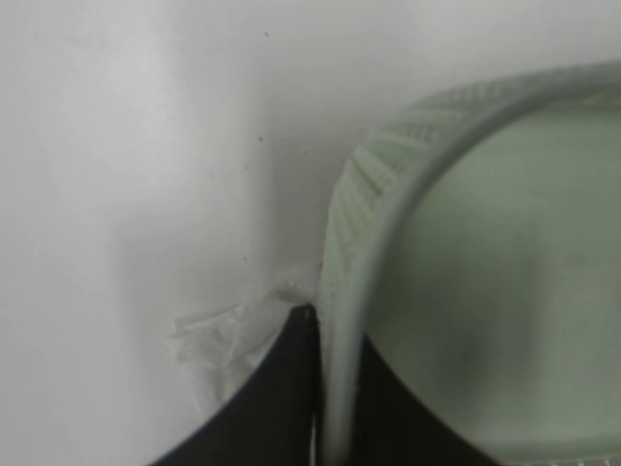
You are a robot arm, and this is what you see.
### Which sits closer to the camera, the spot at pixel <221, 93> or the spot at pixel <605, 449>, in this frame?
The spot at pixel <221, 93>.

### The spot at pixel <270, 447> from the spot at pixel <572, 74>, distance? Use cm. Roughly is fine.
Approx. 17 cm.

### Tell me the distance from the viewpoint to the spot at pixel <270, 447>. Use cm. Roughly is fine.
Approx. 6 cm.

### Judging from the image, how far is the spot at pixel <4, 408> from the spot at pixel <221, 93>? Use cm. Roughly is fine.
Approx. 15 cm.

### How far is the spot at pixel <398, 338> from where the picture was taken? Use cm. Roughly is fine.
Approx. 17 cm.

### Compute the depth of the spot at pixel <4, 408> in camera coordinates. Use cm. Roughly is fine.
Approx. 19 cm.

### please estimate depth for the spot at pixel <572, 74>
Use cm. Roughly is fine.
Approx. 18 cm.

